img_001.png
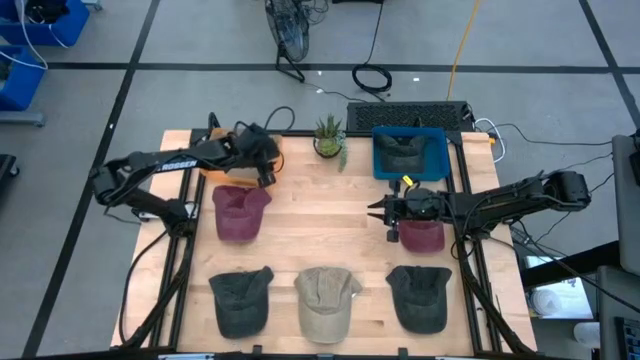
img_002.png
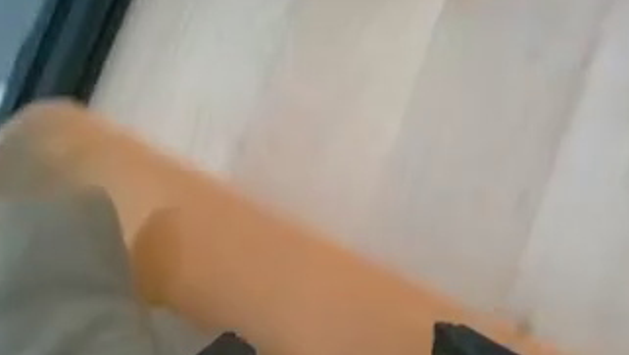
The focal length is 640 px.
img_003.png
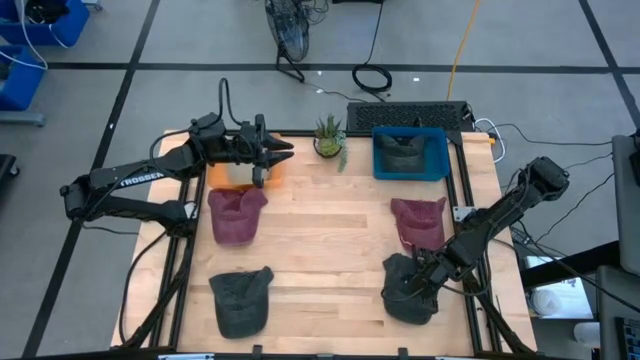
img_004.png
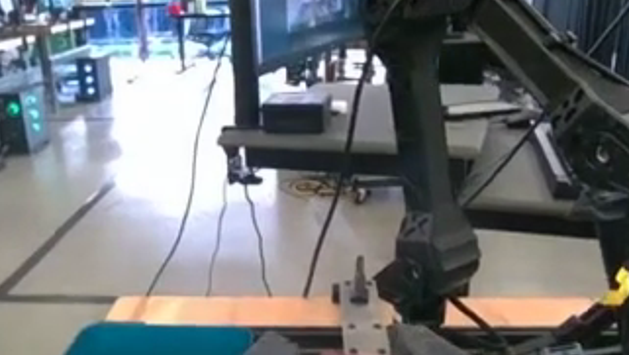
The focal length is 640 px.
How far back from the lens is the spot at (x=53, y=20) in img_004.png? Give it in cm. 503.0 cm
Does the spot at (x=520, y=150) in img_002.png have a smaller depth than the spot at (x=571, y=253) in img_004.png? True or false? True
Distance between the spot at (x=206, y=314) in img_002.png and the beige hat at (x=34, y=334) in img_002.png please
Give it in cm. 6.2 cm
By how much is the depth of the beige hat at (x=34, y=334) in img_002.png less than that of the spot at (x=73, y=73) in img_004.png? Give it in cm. 538.3 cm
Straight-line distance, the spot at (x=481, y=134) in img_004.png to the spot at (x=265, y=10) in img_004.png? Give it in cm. 41.4 cm
